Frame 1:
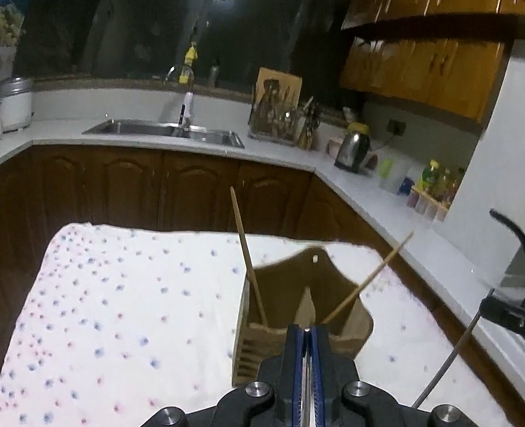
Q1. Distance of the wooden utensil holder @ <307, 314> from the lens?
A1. 30.1 centimetres

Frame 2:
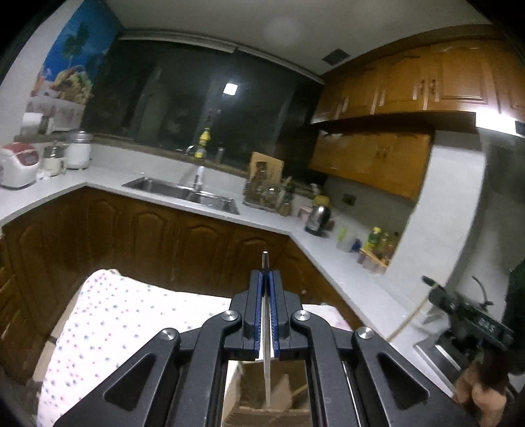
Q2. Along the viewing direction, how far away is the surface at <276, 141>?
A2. 185.6 centimetres

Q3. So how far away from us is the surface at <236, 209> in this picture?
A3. 137.5 centimetres

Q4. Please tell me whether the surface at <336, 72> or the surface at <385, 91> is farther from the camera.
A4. the surface at <336, 72>

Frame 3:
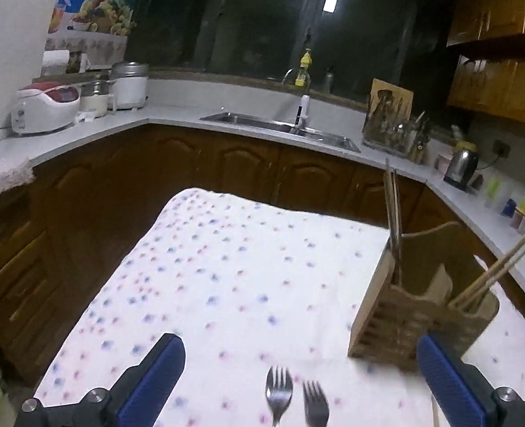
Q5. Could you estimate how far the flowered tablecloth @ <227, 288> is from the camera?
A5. 39.7 centimetres

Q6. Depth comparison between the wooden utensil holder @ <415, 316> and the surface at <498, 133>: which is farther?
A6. the surface at <498, 133>

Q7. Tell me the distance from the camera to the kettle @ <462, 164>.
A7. 122.0 centimetres

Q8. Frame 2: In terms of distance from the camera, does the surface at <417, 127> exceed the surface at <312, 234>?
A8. no

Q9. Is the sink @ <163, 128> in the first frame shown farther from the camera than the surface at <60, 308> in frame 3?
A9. yes

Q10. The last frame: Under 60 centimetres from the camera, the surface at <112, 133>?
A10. no

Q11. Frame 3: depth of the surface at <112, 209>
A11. 122.7 centimetres

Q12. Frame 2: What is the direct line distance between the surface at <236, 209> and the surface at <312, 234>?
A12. 56.8 centimetres

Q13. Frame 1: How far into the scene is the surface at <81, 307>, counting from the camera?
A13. 37.8 centimetres

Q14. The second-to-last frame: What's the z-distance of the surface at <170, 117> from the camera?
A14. 153.0 centimetres

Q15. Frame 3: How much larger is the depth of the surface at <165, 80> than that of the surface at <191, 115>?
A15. 30.2 centimetres

